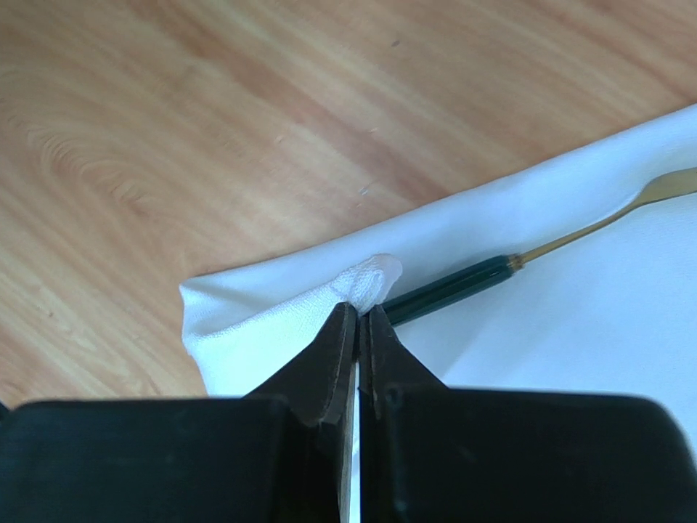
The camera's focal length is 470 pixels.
| the fork seen at (486,275) to the spot at pixel (232,199) straight line | 128 mm |
| the spot at pixel (651,230) ↔ the spot at pixel (649,26) distance | 79 mm |
| the fork seen at (486,275) camera depth | 198 mm |
| depth offset the spot at pixel (232,199) relative to the spot at pixel (651,230) | 48 mm |
| distance between the spot at pixel (208,238) and the spot at pixel (605,38) | 199 mm |
| lens-to-spot at pixel (649,26) distance | 175 mm |
| the spot at pixel (605,38) observed depth | 179 mm |
